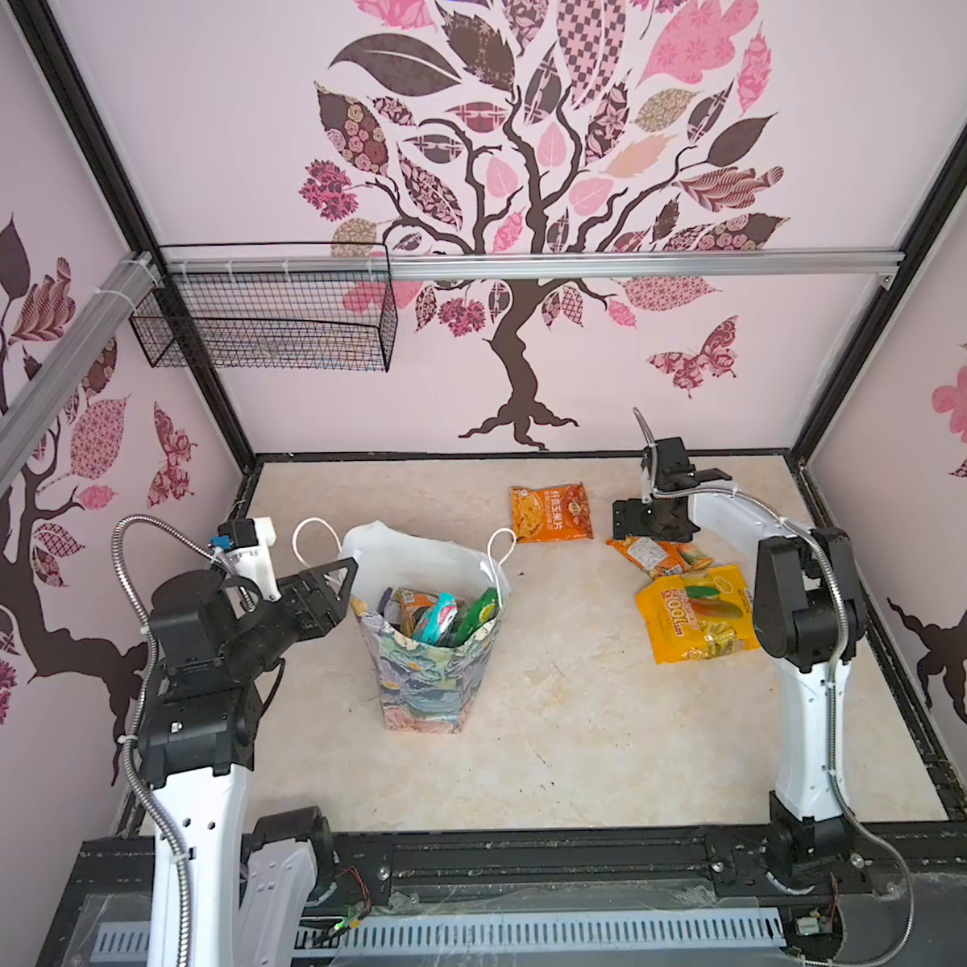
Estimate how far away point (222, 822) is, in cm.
44.0
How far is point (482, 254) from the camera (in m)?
0.954
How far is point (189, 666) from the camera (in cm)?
49.9
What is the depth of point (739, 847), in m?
0.773
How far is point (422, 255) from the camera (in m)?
0.944
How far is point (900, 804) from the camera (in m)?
0.809
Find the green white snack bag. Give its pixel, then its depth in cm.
(485, 608), 77.2 cm
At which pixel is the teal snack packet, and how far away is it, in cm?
(441, 624), 73.9 cm
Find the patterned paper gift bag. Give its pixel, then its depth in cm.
(429, 614), 73.8 cm
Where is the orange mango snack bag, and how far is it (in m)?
(413, 603), 0.905 m
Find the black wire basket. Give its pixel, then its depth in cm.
(238, 324), 122.7 cm
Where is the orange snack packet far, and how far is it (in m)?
(558, 512), 1.108 m
